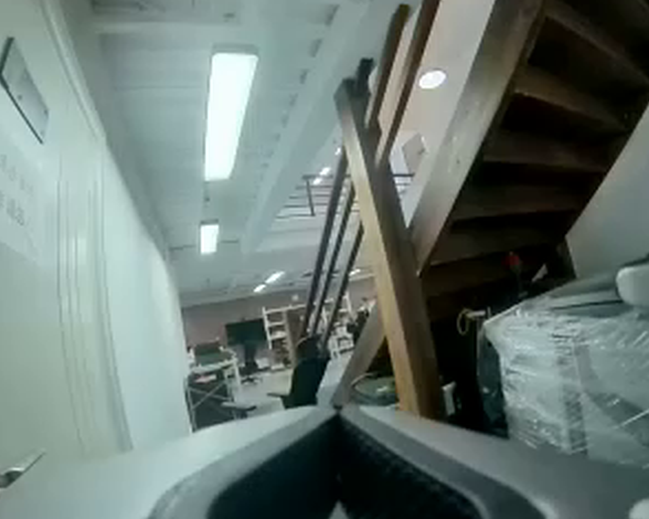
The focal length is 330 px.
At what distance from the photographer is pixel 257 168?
9.396 ft

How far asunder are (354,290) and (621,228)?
8.940 ft

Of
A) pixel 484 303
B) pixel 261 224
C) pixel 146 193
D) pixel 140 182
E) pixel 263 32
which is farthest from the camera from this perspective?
pixel 261 224

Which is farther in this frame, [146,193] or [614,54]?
[146,193]

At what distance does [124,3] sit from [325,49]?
3.165 ft

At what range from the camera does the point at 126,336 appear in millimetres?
1445

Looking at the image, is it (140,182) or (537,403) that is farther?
(140,182)

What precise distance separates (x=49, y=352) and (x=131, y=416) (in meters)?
0.722

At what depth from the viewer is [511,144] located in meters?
1.173

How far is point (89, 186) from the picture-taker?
3.592 feet

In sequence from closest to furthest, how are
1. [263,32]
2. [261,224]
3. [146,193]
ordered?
[263,32] < [146,193] < [261,224]

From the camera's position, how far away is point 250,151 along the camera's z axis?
2.541m

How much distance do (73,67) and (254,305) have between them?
149.57 inches

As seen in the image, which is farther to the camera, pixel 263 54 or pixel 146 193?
pixel 146 193

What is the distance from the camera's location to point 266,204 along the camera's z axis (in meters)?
3.201

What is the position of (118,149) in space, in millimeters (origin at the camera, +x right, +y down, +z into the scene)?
(-1148, -605, 1637)

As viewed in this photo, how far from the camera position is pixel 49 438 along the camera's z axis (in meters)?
0.567

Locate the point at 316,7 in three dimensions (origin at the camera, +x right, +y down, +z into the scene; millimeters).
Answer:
(-44, -1179, 1333)

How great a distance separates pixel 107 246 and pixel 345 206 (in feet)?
3.978

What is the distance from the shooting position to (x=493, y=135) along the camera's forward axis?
3.355 ft

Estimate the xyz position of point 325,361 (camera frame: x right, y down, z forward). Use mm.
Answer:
(5, 681, 2181)

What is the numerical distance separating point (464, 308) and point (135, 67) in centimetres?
219.0

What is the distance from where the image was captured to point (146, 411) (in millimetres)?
1541
